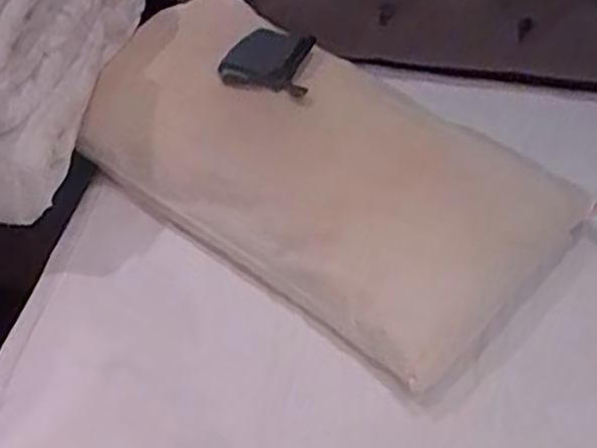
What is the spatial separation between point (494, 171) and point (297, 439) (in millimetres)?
386

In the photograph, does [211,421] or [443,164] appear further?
[443,164]

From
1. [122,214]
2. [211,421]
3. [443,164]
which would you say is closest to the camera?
[211,421]

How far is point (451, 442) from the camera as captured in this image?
0.738 metres

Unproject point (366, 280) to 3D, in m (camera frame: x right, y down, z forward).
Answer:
(0.074, 0.061, 0.803)

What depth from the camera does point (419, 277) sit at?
0.809m

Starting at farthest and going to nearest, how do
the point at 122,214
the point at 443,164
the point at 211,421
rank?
1. the point at 122,214
2. the point at 443,164
3. the point at 211,421

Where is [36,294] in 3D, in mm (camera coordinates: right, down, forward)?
(-303, 82, 866)

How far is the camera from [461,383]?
77.9 centimetres

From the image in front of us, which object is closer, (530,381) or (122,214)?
(530,381)

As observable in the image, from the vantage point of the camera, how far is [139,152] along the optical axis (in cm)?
96.9

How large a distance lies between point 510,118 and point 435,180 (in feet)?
1.146

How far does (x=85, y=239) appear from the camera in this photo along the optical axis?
93.9 centimetres

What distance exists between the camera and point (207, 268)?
34.95 inches

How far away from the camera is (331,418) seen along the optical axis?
76.0 cm

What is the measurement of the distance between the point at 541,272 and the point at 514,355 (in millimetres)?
125

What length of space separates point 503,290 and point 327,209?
0.220 m

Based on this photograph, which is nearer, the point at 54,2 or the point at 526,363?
the point at 526,363

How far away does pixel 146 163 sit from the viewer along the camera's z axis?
96.0 centimetres

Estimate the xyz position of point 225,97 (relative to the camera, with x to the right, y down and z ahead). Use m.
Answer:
(-0.098, -0.169, 1.004)

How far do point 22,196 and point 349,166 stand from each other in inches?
14.74

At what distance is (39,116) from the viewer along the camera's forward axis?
2.739ft

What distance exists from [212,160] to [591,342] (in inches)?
19.44
